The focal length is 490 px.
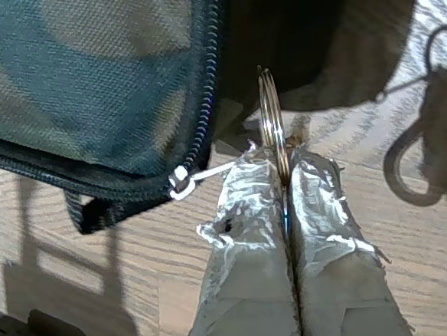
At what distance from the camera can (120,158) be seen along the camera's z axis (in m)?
0.16

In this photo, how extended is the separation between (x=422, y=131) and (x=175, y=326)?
0.26 m

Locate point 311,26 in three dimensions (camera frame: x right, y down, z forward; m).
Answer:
(0.046, -0.074, 0.262)

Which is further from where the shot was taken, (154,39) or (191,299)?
(191,299)

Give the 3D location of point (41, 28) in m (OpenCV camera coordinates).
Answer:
(-0.052, -0.039, 0.144)

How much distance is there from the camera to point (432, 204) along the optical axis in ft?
0.90

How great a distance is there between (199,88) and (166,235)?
0.823 feet

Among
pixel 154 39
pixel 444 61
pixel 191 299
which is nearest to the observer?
pixel 154 39

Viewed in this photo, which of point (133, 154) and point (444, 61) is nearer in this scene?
point (133, 154)

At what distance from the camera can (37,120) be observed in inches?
6.49

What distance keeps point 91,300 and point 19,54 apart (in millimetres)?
340

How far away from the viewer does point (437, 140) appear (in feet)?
0.86

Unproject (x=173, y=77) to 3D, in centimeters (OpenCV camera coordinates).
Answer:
(-1.4, -2.5, 13.8)

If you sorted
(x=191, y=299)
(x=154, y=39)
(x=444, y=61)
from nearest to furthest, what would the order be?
(x=154, y=39)
(x=444, y=61)
(x=191, y=299)

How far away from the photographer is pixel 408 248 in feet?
0.95

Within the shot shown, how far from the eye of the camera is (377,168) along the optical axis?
0.28 metres

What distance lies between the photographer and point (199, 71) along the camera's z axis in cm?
13.7

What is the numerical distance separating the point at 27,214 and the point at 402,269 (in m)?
0.32

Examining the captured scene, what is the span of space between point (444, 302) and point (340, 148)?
0.11 meters

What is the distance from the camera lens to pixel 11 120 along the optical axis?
0.17 meters

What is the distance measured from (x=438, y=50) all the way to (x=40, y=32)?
19.2cm

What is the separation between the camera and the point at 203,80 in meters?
0.14

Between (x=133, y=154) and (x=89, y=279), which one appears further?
(x=89, y=279)
